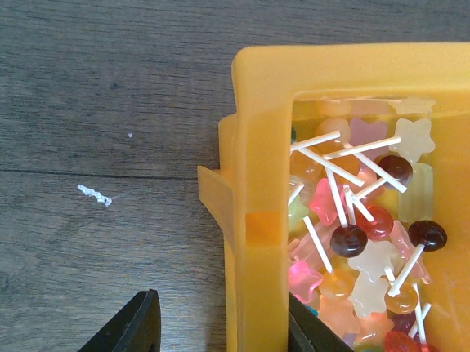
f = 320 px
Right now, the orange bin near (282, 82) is 66 millimetres from the gripper tips.
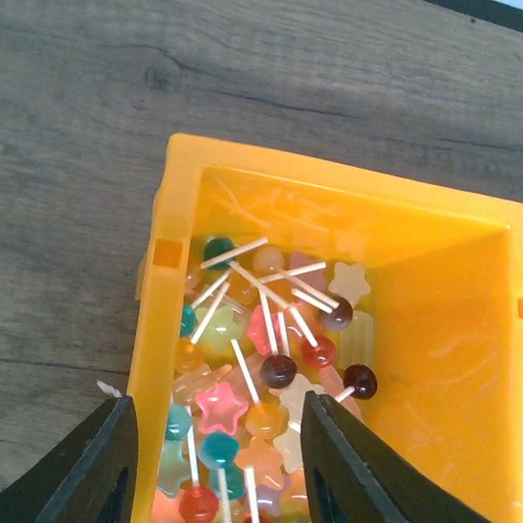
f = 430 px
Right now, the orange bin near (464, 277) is 101 millimetres from the gripper tips.
